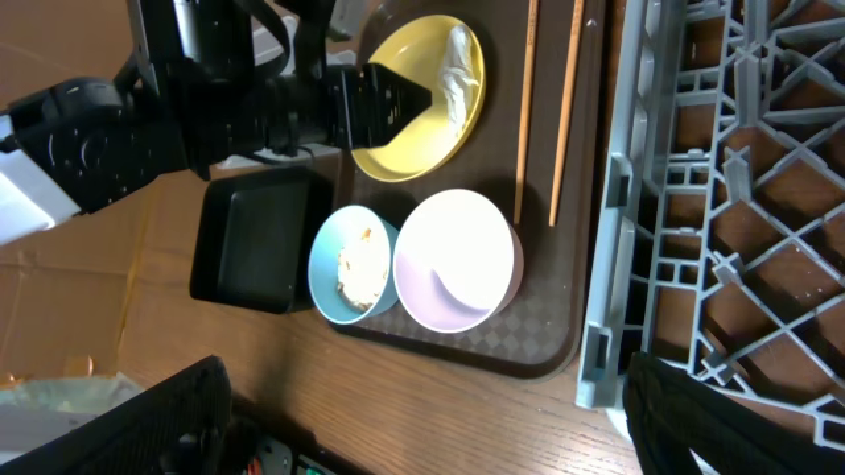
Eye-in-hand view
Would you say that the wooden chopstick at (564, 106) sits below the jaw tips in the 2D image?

no

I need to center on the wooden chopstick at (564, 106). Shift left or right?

right

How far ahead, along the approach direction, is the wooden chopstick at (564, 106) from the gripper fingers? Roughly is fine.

30 centimetres

